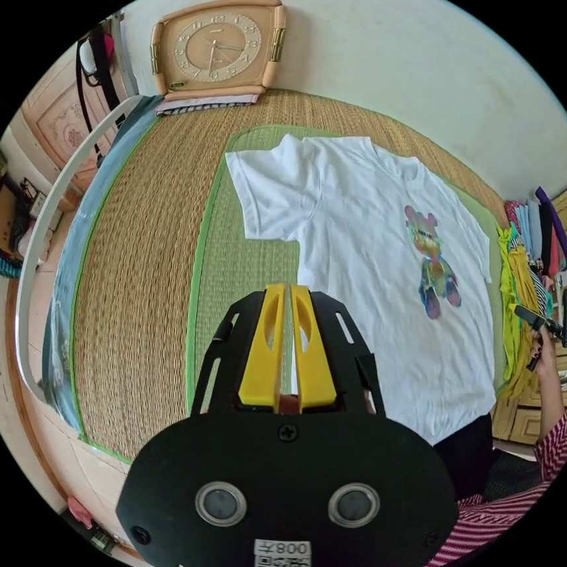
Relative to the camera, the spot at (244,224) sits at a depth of 30.8cm.
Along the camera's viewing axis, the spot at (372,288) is 30.0cm out.
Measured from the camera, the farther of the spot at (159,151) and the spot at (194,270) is the spot at (159,151).
